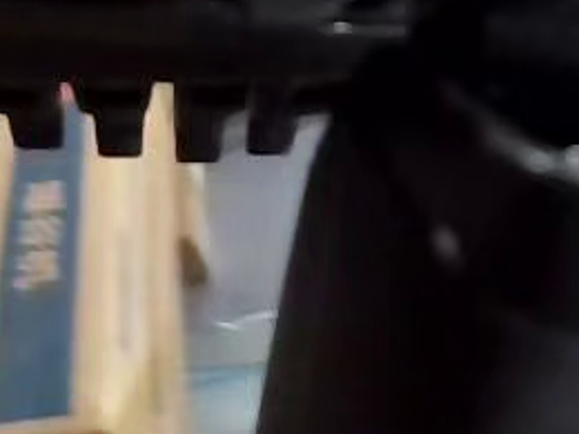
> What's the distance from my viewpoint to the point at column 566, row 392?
5.2 cm.
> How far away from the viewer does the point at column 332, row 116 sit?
7.4 cm.
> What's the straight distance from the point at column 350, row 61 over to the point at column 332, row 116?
1.5 cm.
